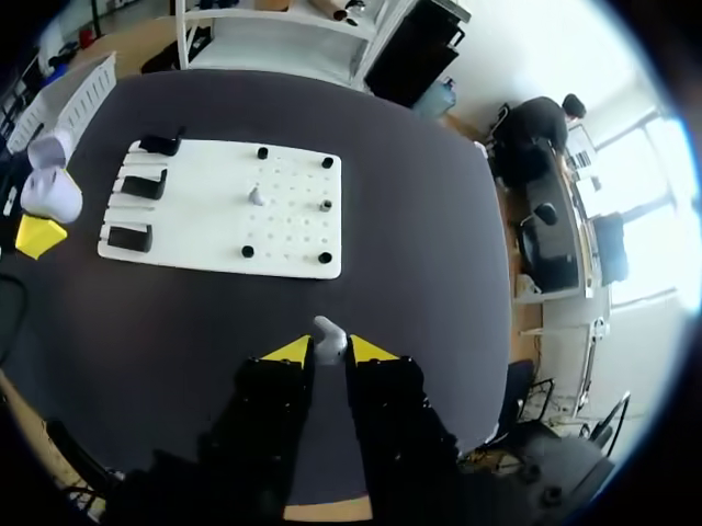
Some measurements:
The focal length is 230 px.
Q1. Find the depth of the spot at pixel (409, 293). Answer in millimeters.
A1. About 283 mm

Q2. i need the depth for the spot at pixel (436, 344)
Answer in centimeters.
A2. About 28.2 cm

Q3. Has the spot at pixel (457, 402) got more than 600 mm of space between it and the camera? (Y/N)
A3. N

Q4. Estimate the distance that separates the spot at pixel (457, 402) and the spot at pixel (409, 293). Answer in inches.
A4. About 8.3 in

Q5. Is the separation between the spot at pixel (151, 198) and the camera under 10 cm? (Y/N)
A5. N

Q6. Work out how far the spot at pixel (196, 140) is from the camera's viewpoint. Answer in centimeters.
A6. About 22.6 cm

